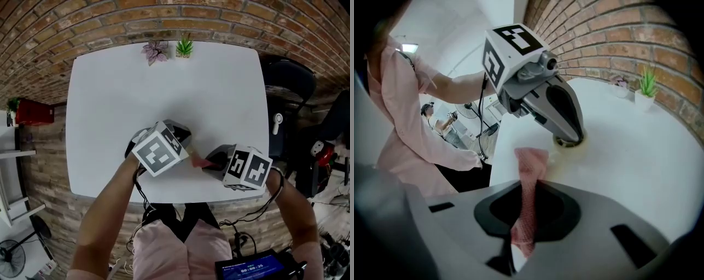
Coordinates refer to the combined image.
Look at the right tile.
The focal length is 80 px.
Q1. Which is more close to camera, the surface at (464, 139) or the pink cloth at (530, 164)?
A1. The pink cloth at (530, 164)

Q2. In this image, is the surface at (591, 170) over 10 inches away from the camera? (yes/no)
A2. No

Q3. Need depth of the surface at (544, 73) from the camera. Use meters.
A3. 0.100 meters

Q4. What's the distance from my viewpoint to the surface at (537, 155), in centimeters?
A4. 12.6 centimeters

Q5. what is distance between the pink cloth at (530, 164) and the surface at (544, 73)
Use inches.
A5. 5.3 inches

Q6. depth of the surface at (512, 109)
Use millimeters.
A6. 136 millimeters

